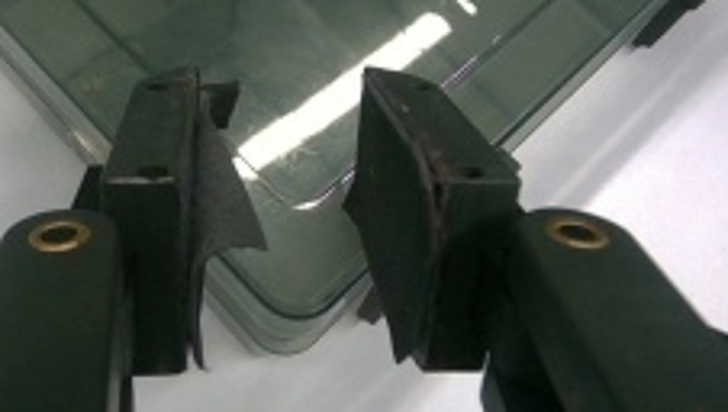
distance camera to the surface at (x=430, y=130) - 3.7 inches.
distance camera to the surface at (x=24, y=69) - 5.0 inches.
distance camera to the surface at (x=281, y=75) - 5.3 inches.
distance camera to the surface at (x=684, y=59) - 8.7 inches.
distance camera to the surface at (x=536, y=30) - 5.9 inches.
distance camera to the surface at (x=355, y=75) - 5.5 inches.
